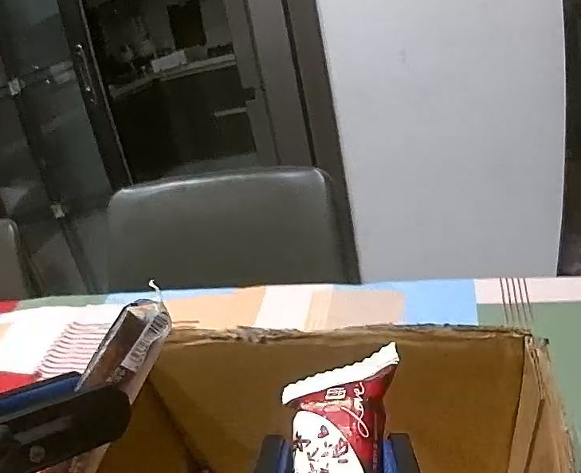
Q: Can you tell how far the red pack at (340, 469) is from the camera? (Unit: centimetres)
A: Roughly 10.2 cm.
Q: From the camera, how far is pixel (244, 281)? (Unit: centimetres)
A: It's about 64.2 cm away.
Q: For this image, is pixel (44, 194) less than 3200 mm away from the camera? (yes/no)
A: yes
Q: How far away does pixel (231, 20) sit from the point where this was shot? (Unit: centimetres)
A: It's 142.4 cm away.
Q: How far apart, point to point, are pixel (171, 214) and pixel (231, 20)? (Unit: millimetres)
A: That's roughly 983 mm.
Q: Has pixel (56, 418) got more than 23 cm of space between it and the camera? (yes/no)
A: no
